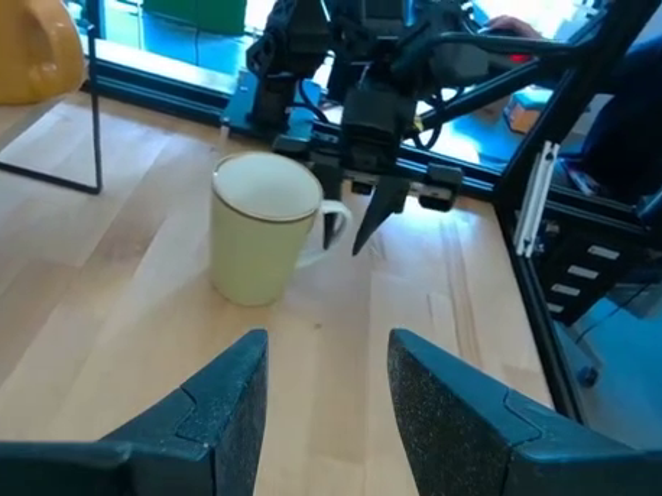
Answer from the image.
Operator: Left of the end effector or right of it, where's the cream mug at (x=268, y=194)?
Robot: left
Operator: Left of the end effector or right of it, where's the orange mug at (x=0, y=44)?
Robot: left
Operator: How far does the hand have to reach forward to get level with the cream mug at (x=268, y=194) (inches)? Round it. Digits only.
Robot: 11
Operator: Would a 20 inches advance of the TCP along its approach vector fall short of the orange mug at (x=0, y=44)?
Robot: No.
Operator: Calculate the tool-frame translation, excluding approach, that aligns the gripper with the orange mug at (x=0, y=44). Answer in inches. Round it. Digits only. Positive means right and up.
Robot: -8, 4
